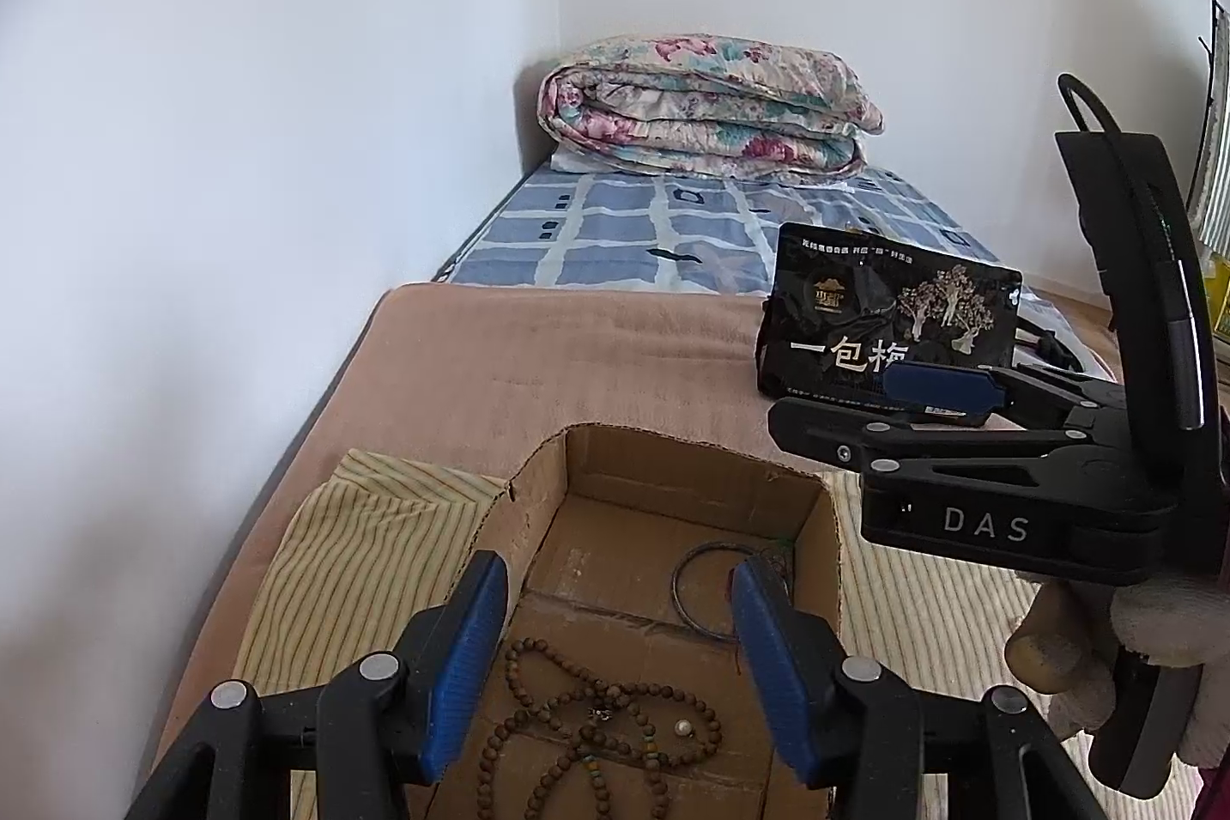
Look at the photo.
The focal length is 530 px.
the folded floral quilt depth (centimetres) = 93.6
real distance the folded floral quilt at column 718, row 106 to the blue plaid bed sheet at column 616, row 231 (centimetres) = 45.4
